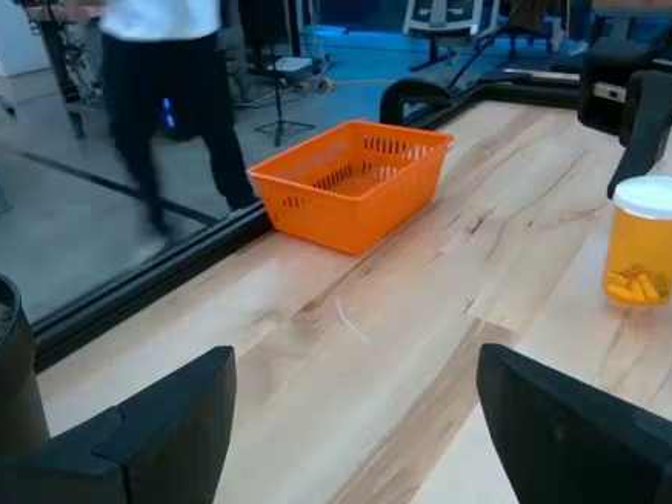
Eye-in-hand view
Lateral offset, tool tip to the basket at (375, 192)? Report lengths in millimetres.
I'd say 33 millimetres right.
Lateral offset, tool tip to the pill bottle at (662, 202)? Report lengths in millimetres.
I'd say 178 millimetres right.
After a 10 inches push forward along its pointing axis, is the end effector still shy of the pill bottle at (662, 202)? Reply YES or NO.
NO
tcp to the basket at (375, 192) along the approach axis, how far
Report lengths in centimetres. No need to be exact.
That'd be 27 centimetres.
